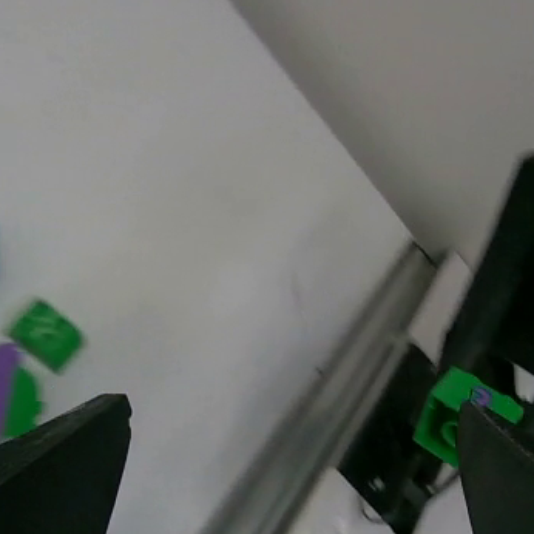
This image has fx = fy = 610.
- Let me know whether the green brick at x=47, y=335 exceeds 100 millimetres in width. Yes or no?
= no
